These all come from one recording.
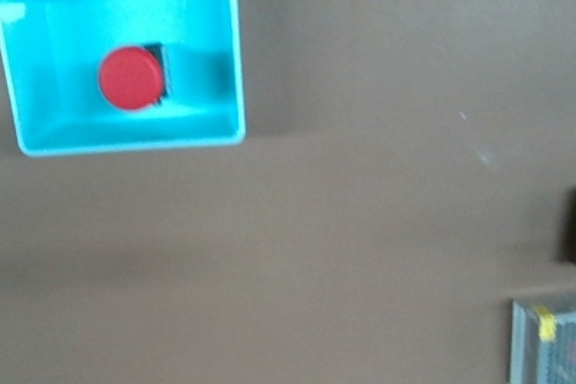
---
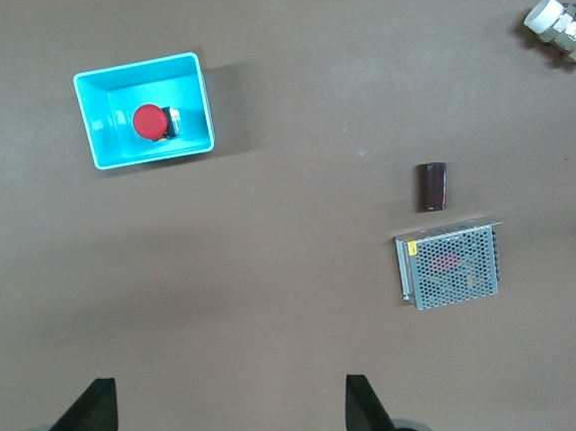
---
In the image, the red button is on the left.
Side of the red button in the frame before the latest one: left.
